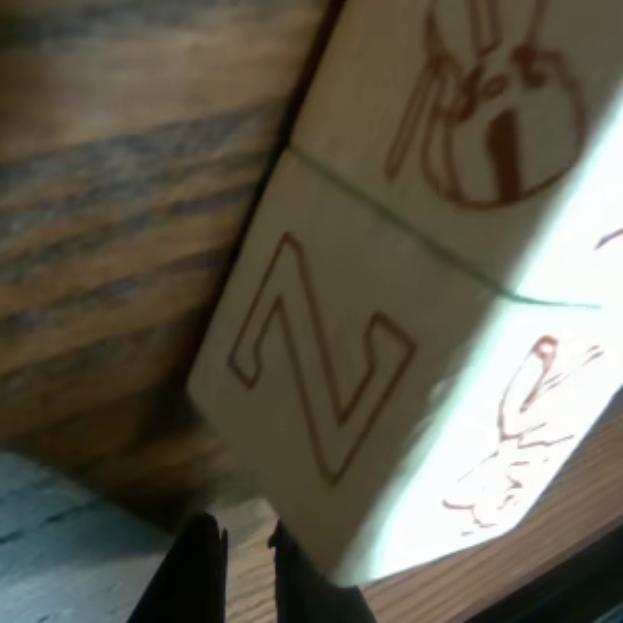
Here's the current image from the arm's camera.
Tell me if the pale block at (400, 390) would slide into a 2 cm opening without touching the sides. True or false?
False
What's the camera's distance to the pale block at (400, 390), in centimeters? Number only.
5.5
